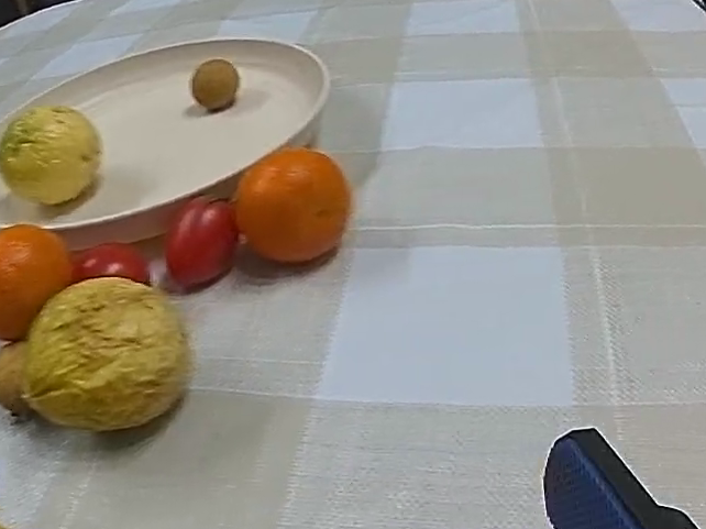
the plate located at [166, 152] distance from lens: 34cm
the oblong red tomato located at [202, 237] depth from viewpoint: 24cm
